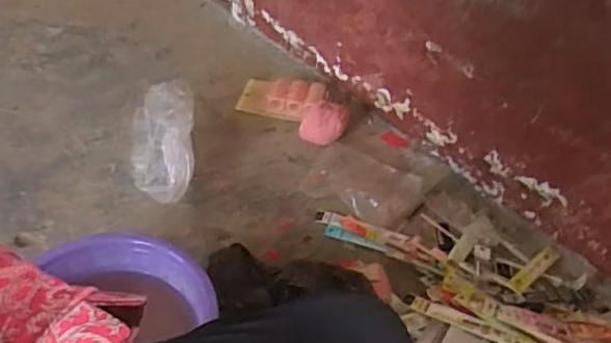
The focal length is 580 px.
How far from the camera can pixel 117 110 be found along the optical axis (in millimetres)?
1179

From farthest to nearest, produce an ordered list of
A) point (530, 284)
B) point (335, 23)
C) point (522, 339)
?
point (335, 23)
point (530, 284)
point (522, 339)

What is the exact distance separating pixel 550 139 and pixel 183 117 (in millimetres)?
639

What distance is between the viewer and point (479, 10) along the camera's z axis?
96.5 centimetres

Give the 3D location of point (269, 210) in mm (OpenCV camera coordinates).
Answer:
(-64, 70, 1040)

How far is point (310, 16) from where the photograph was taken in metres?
1.343

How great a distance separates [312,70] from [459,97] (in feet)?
1.354

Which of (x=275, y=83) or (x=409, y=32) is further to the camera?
(x=275, y=83)

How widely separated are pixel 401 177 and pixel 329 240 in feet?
0.701

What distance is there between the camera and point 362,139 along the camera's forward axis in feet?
3.935

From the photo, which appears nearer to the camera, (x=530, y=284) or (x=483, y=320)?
(x=483, y=320)

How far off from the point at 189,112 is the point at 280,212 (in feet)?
0.823

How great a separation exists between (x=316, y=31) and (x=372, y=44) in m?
0.183

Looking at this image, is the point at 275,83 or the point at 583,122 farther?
the point at 275,83

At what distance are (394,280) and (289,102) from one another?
487 mm

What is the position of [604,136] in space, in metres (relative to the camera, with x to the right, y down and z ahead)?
(0.452, -0.053, 0.881)

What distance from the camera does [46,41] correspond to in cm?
139.3

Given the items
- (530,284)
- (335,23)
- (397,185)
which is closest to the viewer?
(530,284)

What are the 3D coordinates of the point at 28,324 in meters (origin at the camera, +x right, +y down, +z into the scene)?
(-0.118, 0.065, 0.248)

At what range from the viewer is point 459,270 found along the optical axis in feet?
3.074

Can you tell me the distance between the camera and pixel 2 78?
1220 mm

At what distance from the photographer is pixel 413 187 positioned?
109.0cm

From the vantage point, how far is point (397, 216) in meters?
1.039
